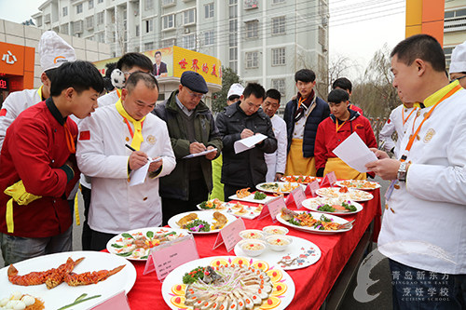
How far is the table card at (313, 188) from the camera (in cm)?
265.2
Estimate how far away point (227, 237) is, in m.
1.480
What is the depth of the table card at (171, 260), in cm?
121.3
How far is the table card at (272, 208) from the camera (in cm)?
195.4
